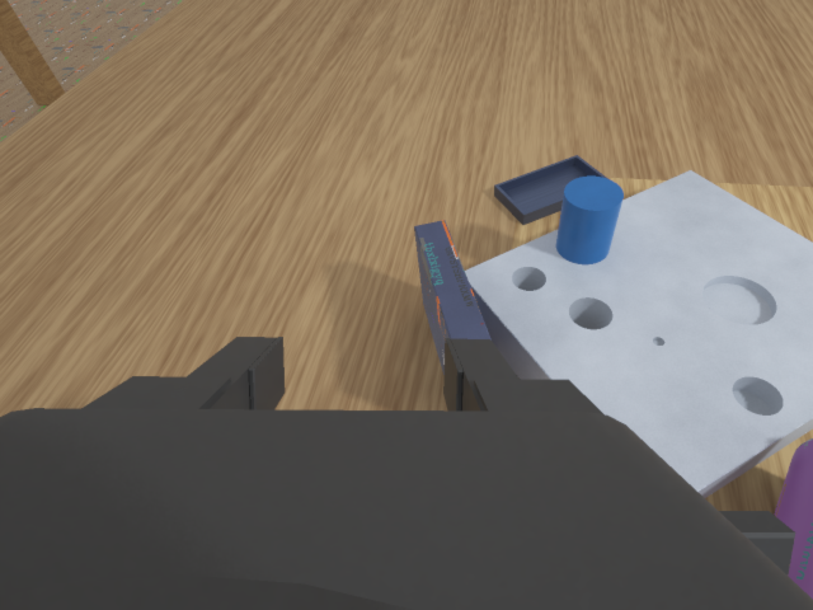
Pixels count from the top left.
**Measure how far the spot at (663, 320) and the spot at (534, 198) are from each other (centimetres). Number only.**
16.4

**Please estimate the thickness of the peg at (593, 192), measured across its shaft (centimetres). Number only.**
3.3

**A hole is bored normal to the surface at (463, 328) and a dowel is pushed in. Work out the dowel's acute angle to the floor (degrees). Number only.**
90

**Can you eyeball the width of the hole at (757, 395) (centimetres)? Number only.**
2.2

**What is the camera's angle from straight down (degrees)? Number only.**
42

